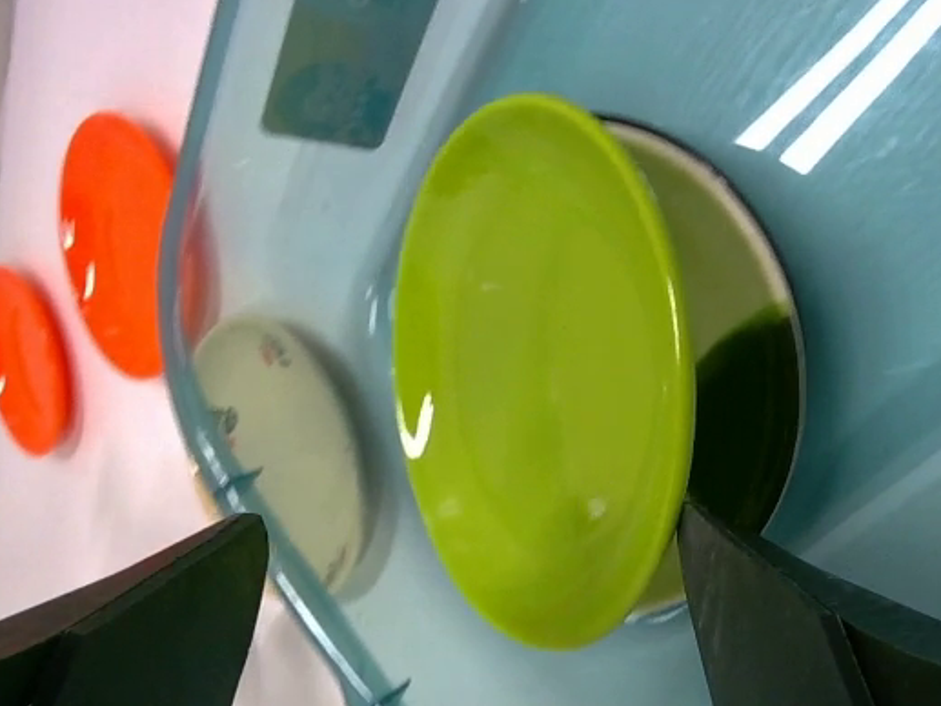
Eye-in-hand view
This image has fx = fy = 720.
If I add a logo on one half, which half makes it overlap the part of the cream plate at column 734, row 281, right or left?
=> Right.
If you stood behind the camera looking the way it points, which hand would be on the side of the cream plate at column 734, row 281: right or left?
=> Right.
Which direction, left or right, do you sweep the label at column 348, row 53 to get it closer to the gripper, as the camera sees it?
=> Right.
